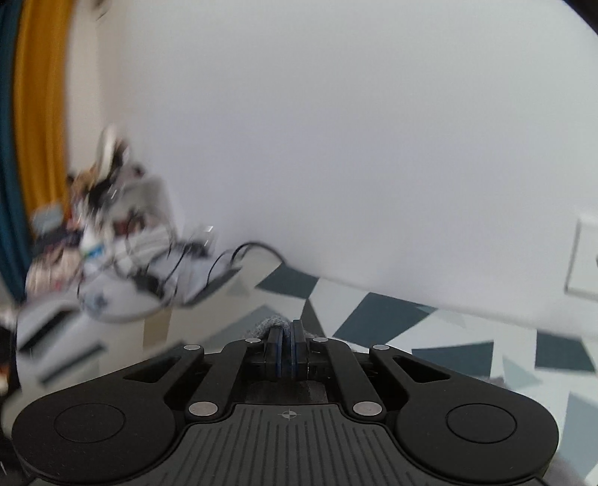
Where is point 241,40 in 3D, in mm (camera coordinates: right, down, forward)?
(-75, -392, 381)

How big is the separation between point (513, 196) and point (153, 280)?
0.671 metres

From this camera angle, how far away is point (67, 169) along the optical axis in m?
0.997

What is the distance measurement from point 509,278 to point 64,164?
1599 mm

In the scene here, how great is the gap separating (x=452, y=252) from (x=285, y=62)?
14.54 inches

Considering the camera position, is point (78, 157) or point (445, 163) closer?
point (445, 163)

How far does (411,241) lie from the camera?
1.180ft

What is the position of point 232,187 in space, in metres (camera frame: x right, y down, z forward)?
(-0.106, -0.152, 0.560)

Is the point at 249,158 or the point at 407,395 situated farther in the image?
the point at 249,158

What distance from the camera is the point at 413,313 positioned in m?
0.360

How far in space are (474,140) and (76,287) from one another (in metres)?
0.950

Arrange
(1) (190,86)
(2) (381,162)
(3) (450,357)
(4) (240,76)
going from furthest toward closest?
(1) (190,86)
(4) (240,76)
(2) (381,162)
(3) (450,357)

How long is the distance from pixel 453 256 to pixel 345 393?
0.338 meters

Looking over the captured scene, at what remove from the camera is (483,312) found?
32.0 centimetres

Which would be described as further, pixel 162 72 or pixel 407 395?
pixel 162 72

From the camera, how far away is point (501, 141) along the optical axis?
0.736 feet

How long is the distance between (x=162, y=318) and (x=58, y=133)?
1229mm

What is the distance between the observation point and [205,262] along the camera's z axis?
629 mm

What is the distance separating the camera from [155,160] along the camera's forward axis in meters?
0.727

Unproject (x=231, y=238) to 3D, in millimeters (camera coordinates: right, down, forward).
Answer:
(-120, -53, 632)

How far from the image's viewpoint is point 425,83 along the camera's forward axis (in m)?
0.252

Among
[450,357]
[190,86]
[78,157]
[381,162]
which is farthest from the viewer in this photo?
[78,157]

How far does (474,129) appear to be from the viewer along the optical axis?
241 mm
